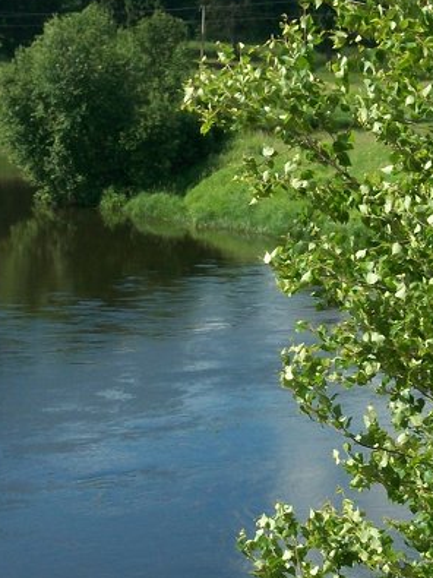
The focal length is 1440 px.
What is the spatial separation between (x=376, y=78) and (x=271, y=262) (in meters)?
1.29

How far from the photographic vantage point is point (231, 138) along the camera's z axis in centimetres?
5190

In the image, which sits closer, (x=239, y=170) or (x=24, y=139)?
(x=239, y=170)

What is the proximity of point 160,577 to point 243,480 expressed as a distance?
3532 millimetres

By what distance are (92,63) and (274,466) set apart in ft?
104

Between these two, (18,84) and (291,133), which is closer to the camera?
(291,133)

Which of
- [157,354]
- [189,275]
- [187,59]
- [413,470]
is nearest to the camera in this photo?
[413,470]

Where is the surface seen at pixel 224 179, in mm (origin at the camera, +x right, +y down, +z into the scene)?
(268, -3696, 48649)

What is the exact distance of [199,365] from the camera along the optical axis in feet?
89.8

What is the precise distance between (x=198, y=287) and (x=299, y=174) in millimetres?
26722

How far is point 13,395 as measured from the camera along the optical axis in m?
25.5

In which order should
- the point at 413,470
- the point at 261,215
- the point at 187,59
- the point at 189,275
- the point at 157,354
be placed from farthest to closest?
1. the point at 187,59
2. the point at 261,215
3. the point at 189,275
4. the point at 157,354
5. the point at 413,470

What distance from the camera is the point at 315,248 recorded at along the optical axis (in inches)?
342

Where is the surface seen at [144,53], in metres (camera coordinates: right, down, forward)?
(-2.71, -8.81, 53.90)

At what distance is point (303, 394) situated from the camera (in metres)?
9.06

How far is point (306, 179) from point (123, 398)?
17.0 metres

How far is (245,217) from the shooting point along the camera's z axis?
4511cm

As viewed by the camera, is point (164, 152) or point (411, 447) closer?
point (411, 447)

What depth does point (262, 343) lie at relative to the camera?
29135 mm

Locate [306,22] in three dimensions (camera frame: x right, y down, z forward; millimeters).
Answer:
(538, -1594, 8658)

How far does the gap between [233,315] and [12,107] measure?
73.5 feet

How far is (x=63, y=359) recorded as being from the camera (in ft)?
91.9

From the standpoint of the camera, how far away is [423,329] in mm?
8235
